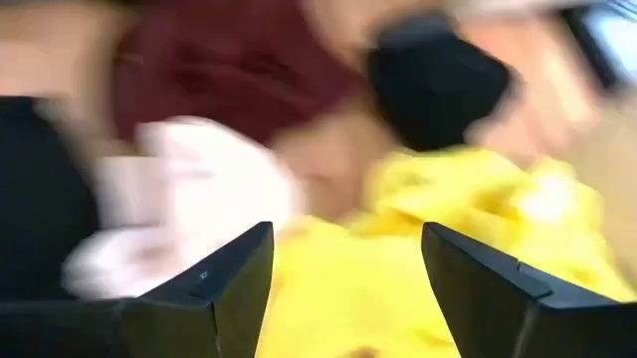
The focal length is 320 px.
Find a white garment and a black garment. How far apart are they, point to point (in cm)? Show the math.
White garment: at (184, 197), depth ≈ 18.8 cm
Black garment: at (439, 80), depth ≈ 25.4 cm
Gap in the image plane ≈ 19.4 cm
Depth gap = 25.4 - 18.8 = 6.6 cm
Straight-line distance = √(gap in the image plane² + depth gap²) = √(19.4² + 6.6²) = 20.5 cm
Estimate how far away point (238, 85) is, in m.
0.24
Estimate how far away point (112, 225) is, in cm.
21.3
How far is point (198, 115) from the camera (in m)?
0.23
